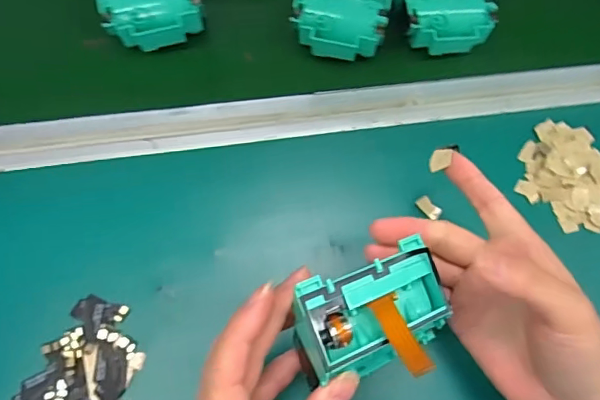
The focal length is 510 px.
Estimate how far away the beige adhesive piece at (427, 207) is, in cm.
38.9
